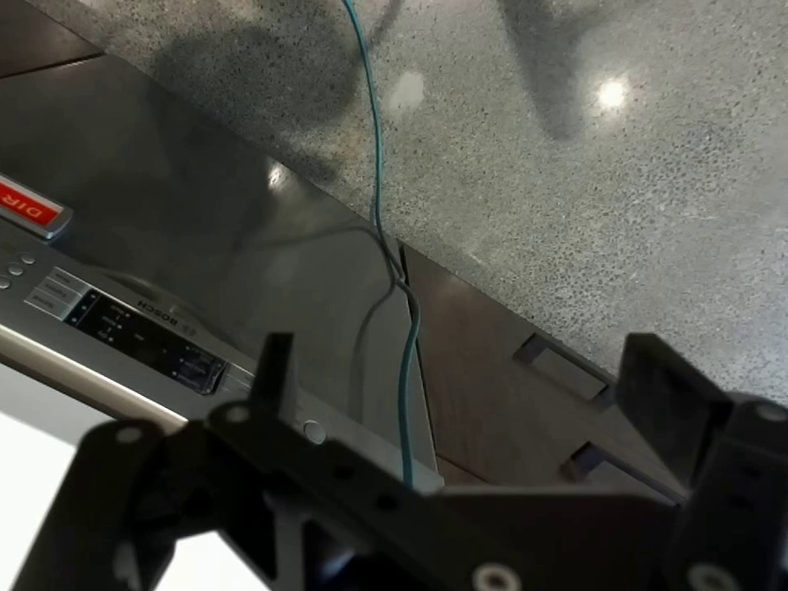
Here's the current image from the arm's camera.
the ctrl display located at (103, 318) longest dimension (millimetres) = 119
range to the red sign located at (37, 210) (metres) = 0.512
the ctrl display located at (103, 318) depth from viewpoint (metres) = 0.448
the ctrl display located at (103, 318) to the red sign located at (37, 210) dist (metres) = 0.136
